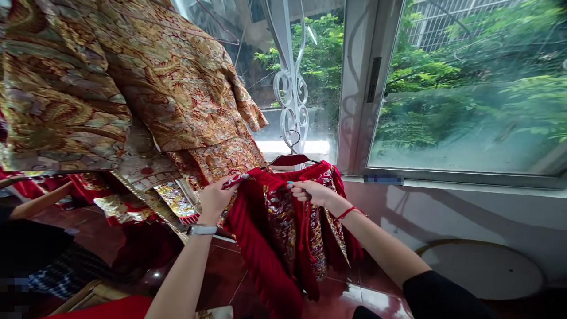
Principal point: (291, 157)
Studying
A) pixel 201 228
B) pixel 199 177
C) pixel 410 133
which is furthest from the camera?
pixel 410 133

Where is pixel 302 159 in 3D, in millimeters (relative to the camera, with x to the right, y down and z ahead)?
(34, 8, 421)

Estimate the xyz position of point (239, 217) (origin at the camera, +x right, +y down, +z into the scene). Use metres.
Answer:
(-0.139, 0.212, 0.378)

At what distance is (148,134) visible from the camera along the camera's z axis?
1.312 feet

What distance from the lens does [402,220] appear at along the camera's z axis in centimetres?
88.7

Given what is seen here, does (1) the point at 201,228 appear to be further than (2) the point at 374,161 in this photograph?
No

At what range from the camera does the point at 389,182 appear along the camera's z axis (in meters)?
0.747

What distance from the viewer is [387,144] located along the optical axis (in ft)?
6.332

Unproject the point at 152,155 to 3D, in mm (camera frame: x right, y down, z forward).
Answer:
(-420, -8, 430)

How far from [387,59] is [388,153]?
0.502 m

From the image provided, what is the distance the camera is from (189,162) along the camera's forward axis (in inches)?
17.82

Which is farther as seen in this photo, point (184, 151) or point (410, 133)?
point (410, 133)

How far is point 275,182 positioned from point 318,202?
0.123m

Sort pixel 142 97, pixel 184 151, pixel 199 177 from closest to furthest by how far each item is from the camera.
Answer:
pixel 142 97 < pixel 184 151 < pixel 199 177

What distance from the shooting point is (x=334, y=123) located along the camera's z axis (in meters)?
0.682

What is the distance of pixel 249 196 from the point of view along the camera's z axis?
0.398 m

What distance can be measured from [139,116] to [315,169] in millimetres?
507

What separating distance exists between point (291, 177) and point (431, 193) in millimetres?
771

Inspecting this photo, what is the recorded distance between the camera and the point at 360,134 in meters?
0.666

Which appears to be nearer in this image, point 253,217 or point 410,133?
point 253,217

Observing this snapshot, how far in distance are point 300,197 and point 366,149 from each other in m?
0.547

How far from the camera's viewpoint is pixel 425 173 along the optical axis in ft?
2.369

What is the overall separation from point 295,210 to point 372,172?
584mm
